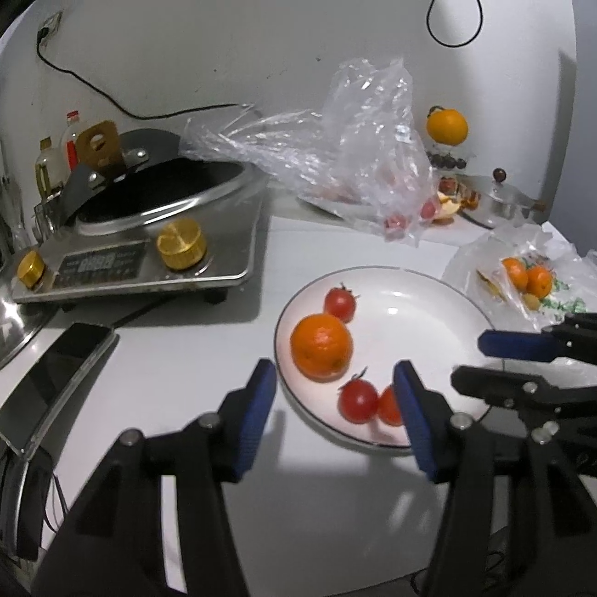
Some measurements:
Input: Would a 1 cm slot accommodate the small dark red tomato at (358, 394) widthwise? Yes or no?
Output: No.
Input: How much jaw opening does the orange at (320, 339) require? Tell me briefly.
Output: I'd estimate 4.1 cm.
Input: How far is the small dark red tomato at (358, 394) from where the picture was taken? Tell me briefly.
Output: 16.5 cm from the camera.
